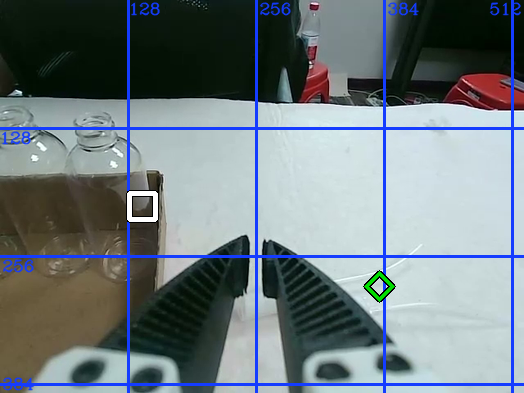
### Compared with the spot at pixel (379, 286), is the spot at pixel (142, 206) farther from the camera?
No

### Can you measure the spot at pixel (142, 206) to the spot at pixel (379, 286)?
17.2 cm

